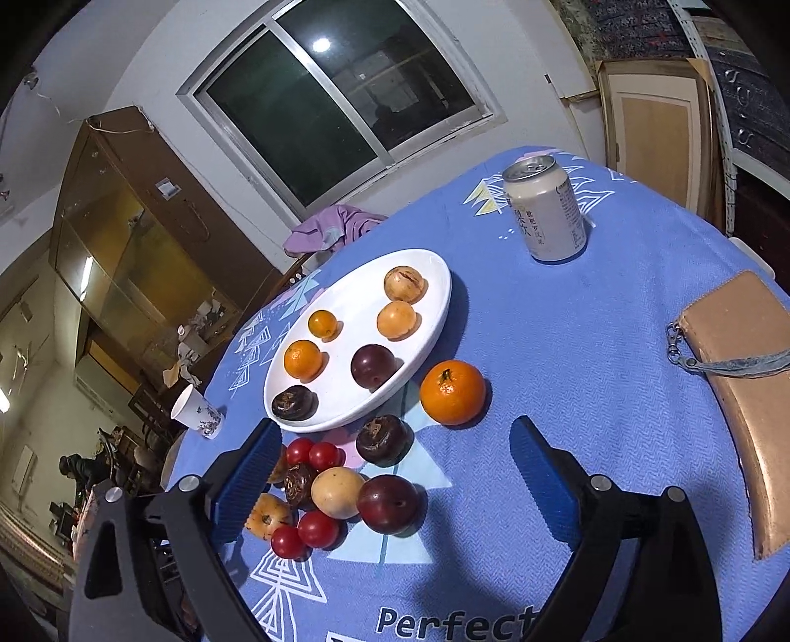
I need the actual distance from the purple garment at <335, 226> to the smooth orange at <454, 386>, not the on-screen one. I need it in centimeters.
Around 105 centimeters
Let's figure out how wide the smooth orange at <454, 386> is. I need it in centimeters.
Around 4 centimeters
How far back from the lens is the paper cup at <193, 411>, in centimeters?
Around 40 centimeters
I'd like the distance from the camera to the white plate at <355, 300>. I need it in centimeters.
Around 41 centimeters
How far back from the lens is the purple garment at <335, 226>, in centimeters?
Around 110 centimeters
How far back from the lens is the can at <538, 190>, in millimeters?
Around 207 millimeters
